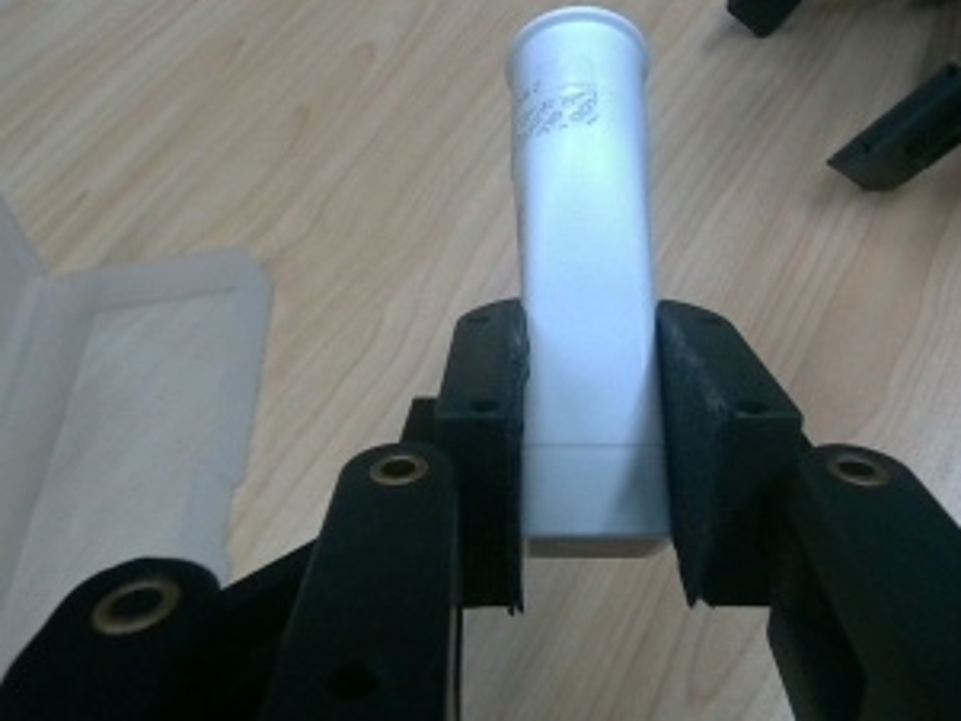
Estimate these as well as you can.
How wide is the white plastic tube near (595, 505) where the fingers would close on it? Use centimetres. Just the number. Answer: 1.9
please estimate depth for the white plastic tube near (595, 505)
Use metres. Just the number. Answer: 0.091
